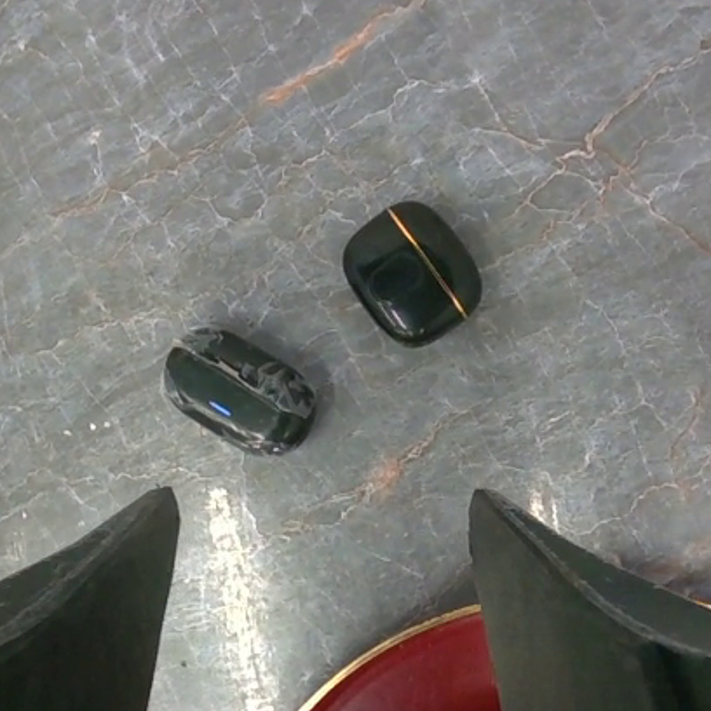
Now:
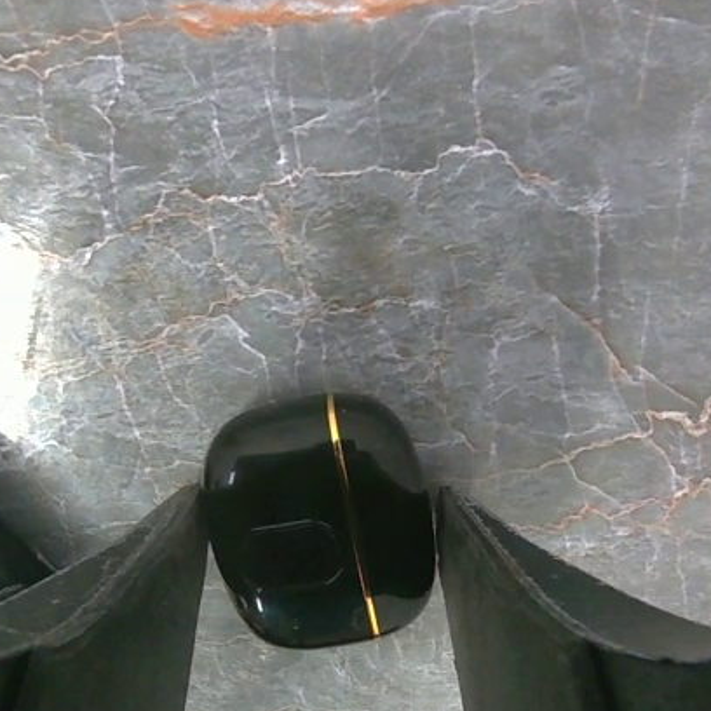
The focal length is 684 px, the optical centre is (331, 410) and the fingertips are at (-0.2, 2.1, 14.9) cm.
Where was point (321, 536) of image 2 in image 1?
[406, 259]
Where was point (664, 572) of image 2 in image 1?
[620, 238]
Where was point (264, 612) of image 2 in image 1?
[398, 318]
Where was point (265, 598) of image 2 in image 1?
[394, 307]
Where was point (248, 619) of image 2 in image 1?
[388, 332]
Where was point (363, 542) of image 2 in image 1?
[425, 262]
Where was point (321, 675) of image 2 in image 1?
[453, 384]
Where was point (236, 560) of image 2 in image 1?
[369, 300]
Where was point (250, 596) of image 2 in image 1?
[387, 313]
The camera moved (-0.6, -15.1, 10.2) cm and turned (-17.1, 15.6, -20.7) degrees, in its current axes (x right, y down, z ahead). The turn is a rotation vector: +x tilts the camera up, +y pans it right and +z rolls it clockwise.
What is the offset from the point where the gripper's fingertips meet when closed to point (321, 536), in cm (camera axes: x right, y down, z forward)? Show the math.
Same point in image 1: (406, 259)
Lens distortion: small
Corrected for the turn = (406, 259) rotated by (17.1, -15.6, 20.7) degrees = (313, 34)
Shift in y = 34 - 536 = -502 px
Pixels from centre = 34 - 410 = -376 px
Depth = (focal length * move down - pixels from centre * move ahead) / shift = (684 * (-15.1) - (-376) * 10.2) / (-502) = (-10328.4 - (-3835.2)) / (-502) = -6493.2 / (-502) = 12.9 cm
Right of the camera = (x - centre x) * depth / focal length = (321 - 331) * 12.9 / 684 = -0.2 cm
Down from the camera = (y - centre y) * depth / focal length = (536 - 410) * 12.9 / 684 = 2.4 cm
From the fingertips = (right, down, depth) - fingertips = (-0.2, 2.4, 12.9) - (-0.2, 2.1, 14.9) = (0.0, 0.3, -2.0) cm
Between the fingers? maybe
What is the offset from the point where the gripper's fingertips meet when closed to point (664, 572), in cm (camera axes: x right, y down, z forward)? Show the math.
Same point in image 1: (620, 238)
Lens distortion: small
Corrected for the turn = (620, 238) rotated by (17.1, -15.6, 20.7) degrees = (517, 115)
Shift in y = 115 - 572 = -457 px
Pixels from centre = 115 - 410 = -295 px
Depth = (focal length * move down - pixels from centre * move ahead) / shift = (684 * (-15.1) - (-295) * 10.2) / (-457) = (-10328.4 - (-3009)) / (-457) = -7319.4 / (-457) = 16.0 cm
Right of the camera = (x - centre x) * depth / focal length = (664 - 331) * 16.0 / 684 = 7.8 cm
Down from the camera = (y - centre y) * depth / focal length = (572 - 410) * 16.0 / 684 = 3.8 cm
From the fingertips = (right, down, depth) - fingertips = (7.8, 3.8, 16.0) - (-0.2, 2.1, 14.9) = (8.0, 1.7, 1.1) cm
Between the fingers? no
